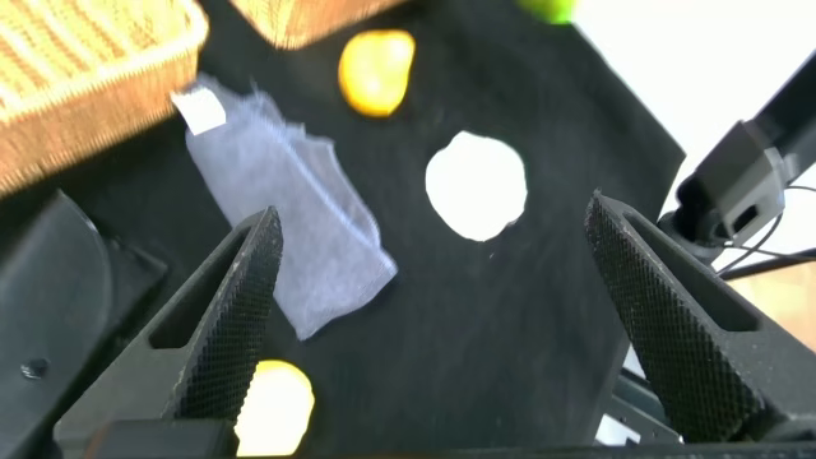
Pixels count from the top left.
Q: Which one would leave less free room on a small plate if set down on it, the white tag @ 199,107 or the yellow lemon-like fruit @ 378,52?
A: the yellow lemon-like fruit
Q: From the camera's view, does putting your hand on the left side of the yellow lemon-like fruit @ 378,52 and pushing move the yellow lemon-like fruit @ 378,52 toward the white tag @ 199,107?
A: no
Q: Is a small cleared corner of the counter enough for the yellow lemon-like fruit @ 378,52 if it's enough for the white tag @ 199,107?
A: no
Q: A hand sweeping in sideways from the left side of the frame would come level with which one first, the white tag @ 199,107 or the yellow lemon-like fruit @ 378,52?
A: the white tag
